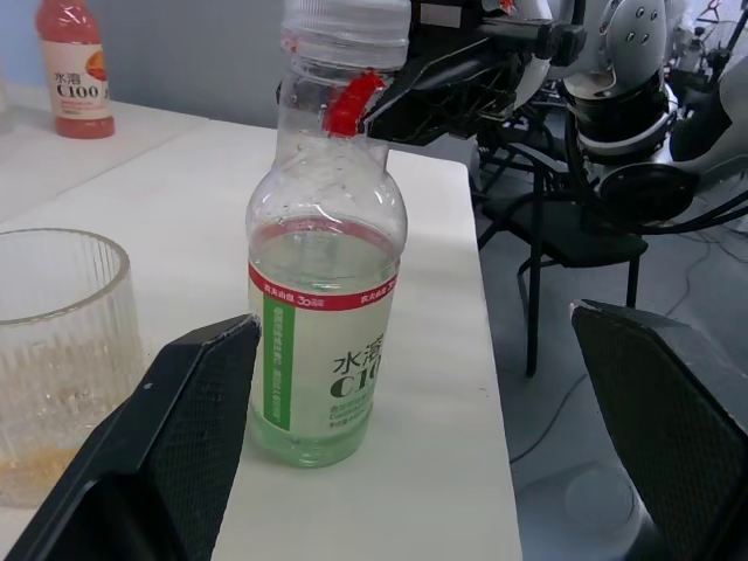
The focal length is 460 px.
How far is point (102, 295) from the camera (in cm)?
16.1
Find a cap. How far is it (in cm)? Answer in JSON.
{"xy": [362, 34], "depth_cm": 13.1}
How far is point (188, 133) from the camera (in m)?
0.628
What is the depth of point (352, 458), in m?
0.223
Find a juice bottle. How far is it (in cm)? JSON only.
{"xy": [66, 22], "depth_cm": 49.9}
